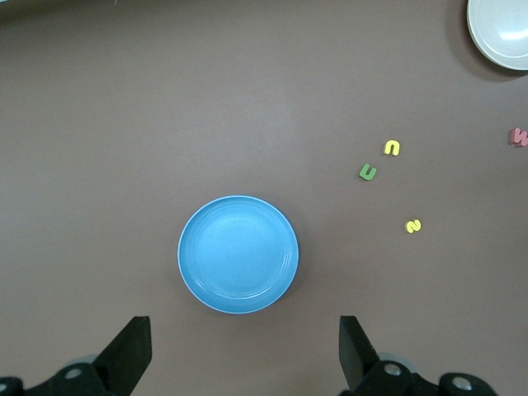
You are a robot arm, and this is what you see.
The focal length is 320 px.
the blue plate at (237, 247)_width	19.7 cm.
